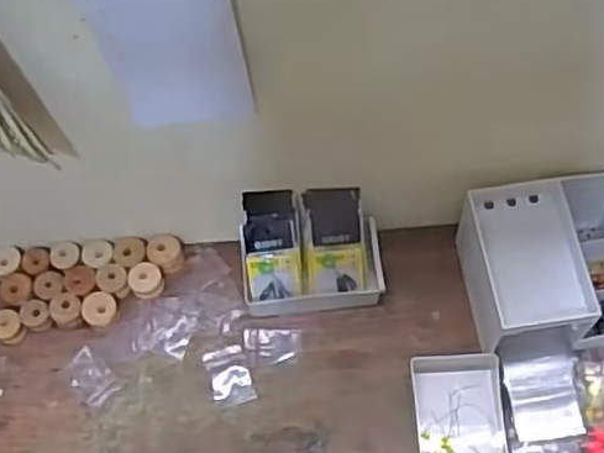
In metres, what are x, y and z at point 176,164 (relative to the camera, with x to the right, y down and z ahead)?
(-0.113, -0.054, 0.714)

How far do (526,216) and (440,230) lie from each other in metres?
0.112

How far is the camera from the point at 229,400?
75.8 cm

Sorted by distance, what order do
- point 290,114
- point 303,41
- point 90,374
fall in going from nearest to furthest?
point 303,41, point 290,114, point 90,374

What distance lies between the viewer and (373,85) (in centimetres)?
68.4

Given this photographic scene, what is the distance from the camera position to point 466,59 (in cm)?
65.6

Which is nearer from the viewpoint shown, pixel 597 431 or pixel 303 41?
pixel 303 41

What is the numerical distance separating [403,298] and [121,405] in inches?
11.89

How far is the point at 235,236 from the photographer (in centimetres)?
79.0

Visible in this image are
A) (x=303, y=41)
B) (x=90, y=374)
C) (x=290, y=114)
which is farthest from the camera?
(x=90, y=374)

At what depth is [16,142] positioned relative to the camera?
1.863ft

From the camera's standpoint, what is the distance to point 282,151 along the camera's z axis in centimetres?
73.0

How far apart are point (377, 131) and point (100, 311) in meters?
0.329

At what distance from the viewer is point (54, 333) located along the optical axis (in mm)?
789

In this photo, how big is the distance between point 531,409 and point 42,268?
51.0cm

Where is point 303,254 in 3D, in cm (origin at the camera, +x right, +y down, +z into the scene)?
(0.2, 3.0, 78.3)

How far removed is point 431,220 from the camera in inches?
31.35

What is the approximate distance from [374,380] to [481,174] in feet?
0.738

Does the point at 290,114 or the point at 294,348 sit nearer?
the point at 290,114

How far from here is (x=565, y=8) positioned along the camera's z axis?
588 millimetres

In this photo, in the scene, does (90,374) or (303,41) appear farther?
(90,374)

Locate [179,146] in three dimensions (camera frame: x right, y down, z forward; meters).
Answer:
(-0.105, -0.068, 0.690)

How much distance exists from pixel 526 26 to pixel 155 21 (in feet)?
0.927
